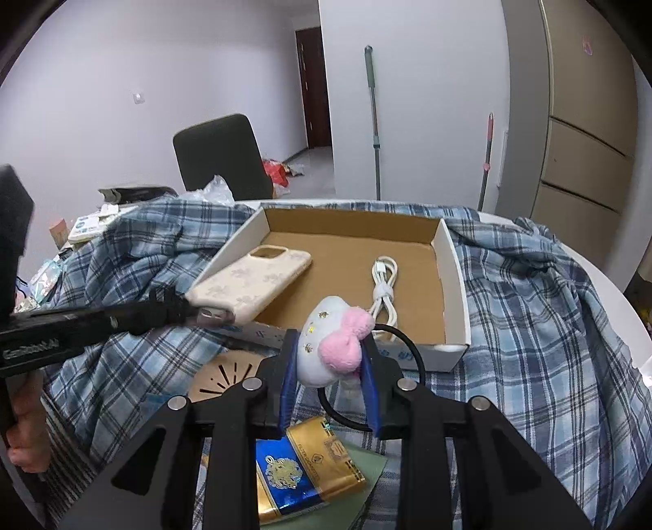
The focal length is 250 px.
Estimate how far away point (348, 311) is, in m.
0.110
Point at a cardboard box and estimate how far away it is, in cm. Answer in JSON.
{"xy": [345, 241], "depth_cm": 32.0}
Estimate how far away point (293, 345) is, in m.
0.107
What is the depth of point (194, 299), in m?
0.189
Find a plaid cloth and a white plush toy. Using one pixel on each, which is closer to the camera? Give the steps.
Plaid cloth: pixel (519, 323), depth ≈ 19.6 cm
White plush toy: pixel (329, 352), depth ≈ 9.4 cm
Compare the depths: 9.4 < 19.6
Closer to the camera: white plush toy
